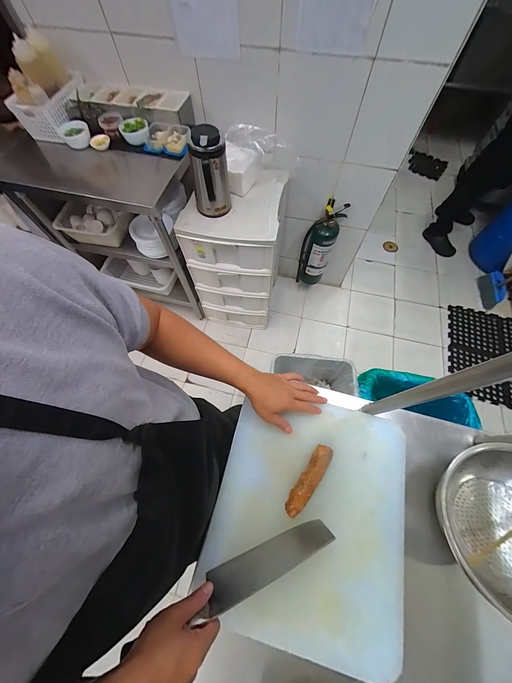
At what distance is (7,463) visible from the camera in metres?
0.150

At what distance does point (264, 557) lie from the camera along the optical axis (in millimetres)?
403

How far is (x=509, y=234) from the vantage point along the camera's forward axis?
163.1 centimetres

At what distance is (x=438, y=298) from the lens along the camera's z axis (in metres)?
1.729

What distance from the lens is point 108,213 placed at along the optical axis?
3.853ft

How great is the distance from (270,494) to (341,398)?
0.827 feet

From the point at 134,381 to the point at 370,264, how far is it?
1938 mm

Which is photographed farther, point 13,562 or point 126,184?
point 126,184

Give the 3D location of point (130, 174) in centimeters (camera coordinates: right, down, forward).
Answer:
(-52.8, -70.0, 100.7)

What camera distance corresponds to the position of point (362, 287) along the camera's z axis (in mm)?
1833

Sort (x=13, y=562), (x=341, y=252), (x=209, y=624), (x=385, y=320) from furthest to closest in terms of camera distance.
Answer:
1. (x=385, y=320)
2. (x=341, y=252)
3. (x=209, y=624)
4. (x=13, y=562)

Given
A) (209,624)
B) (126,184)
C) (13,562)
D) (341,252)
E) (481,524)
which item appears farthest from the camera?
(341,252)

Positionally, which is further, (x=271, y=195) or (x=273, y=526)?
(x=271, y=195)

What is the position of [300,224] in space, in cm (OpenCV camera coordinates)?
(25.3, -65.6, 135.0)

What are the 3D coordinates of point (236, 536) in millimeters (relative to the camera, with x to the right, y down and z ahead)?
(-36, 354, 436)

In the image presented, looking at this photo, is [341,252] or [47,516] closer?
[47,516]

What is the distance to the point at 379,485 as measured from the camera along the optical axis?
45.5cm

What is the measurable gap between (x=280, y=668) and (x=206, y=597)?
0.186 metres

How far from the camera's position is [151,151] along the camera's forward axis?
3.047 feet

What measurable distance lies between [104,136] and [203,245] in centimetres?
55.5

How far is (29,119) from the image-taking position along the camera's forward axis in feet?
3.003

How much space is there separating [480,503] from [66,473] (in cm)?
65.9

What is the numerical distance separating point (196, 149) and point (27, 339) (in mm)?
867
